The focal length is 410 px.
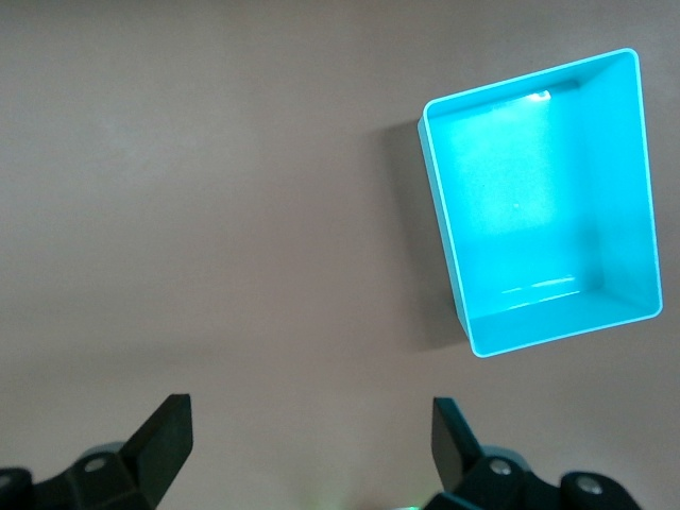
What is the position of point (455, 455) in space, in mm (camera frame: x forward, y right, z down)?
(117, 32, 57)

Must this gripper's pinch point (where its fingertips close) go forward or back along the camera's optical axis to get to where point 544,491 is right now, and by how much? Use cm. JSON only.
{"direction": "back", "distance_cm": 6.2}

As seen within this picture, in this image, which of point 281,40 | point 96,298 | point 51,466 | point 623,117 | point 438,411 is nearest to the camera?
point 438,411

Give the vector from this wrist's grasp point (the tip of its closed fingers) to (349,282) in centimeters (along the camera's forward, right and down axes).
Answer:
(43.8, 2.0, -2.3)

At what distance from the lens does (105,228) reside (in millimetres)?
589

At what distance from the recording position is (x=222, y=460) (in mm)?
665

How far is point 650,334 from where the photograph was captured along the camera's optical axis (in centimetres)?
61.4

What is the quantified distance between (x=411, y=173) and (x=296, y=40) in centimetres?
23.2

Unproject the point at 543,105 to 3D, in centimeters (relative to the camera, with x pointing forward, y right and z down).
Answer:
(54.7, 26.9, -20.3)

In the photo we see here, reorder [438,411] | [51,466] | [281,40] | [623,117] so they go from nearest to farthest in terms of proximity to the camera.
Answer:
[438,411] < [623,117] < [281,40] < [51,466]

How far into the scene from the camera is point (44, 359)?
24.85 inches

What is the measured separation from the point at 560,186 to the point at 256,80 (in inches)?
17.33

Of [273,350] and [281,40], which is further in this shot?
[273,350]

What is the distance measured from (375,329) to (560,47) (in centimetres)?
46.0

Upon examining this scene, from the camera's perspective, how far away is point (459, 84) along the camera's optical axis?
1.790ft

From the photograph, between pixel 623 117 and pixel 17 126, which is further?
pixel 17 126

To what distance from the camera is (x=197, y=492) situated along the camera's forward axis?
26.67 inches

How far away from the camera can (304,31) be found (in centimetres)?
53.4

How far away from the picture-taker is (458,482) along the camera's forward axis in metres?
0.11

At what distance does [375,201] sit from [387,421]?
0.35 metres

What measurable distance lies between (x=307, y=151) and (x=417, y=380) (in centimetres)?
38.0

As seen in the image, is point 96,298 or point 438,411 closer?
point 438,411

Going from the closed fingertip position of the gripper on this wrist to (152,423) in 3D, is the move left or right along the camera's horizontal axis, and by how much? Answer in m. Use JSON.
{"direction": "left", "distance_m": 0.048}

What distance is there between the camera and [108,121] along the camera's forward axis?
0.56 meters

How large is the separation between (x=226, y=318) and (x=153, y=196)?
20.5cm

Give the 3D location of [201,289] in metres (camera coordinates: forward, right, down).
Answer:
(0.606, -0.208, 0.048)

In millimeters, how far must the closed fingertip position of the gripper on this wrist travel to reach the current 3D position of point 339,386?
493
